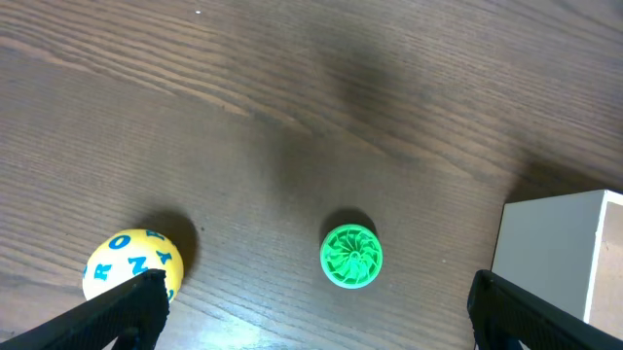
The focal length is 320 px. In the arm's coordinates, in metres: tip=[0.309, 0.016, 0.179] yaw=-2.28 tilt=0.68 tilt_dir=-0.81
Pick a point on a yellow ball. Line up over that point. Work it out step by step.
Yellow ball: pixel (137, 251)
Going straight down, the gripper lands at: (294, 259)
Error right in the image: about -0.112 m
Error up in the image: about 0.007 m
Image right, in the arm's axes = (cos(yaw), sin(yaw)) = (cos(-2.28), sin(-2.28)) = (-0.651, -0.759)
Image up, in the arm's axes = (-sin(yaw), cos(yaw)) = (0.759, -0.651)
Move = error right * image right + error up * image up = -0.112 * (-0.651, -0.759) + 0.007 * (0.759, -0.651) = (0.078, 0.080) m
Target = tip + move = (0.309, 0.016) + (0.078, 0.080) = (0.387, 0.096) m
Length of the move = sqrt(0.078^2 + 0.080^2) = 0.112 m
Already lined up (within 0.02 m)? 0.112 >= 0.02, so no
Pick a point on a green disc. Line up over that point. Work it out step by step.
Green disc: pixel (351, 252)
Going straight down, the gripper lands at: (294, 259)
Error right in the image: about 0.045 m
Error up in the image: about 0.007 m
Image right, in the arm's axes = (cos(yaw), sin(yaw)) = (cos(-2.28), sin(-2.28)) = (-0.651, -0.759)
Image up, in the arm's axes = (-sin(yaw), cos(yaw)) = (0.759, -0.651)
Move = error right * image right + error up * image up = 0.045 * (-0.651, -0.759) + 0.007 * (0.759, -0.651) = (-0.024, -0.039) m
Target = tip + move = (0.309, 0.016) + (-0.024, -0.039) = (0.285, -0.023) m
Length of the move = sqrt((-0.024)^2 + (-0.039)^2) = 0.046 m
Already lined up (within 0.02 m)? 0.046 >= 0.02, so no
